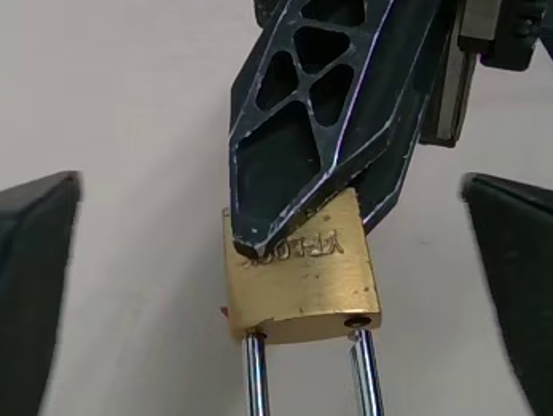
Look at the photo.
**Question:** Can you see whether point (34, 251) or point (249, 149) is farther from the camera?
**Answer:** Point (249, 149).

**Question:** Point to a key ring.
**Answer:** Not in this picture.

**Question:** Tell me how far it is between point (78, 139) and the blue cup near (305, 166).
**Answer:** Not in this picture.

